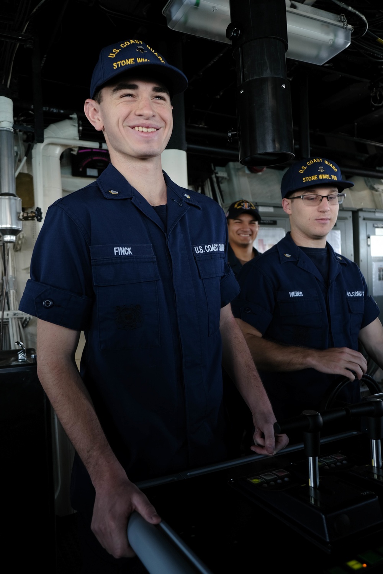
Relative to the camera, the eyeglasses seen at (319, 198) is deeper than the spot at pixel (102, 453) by 0.705 metres.
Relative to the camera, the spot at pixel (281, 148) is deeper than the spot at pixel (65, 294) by 0.212 metres.
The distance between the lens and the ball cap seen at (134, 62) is 1.113 metres.
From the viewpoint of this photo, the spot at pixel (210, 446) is 1.124 metres away.
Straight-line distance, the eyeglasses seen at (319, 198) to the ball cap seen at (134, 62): 0.737 metres.
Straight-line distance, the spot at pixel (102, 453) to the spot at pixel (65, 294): 0.286 metres.
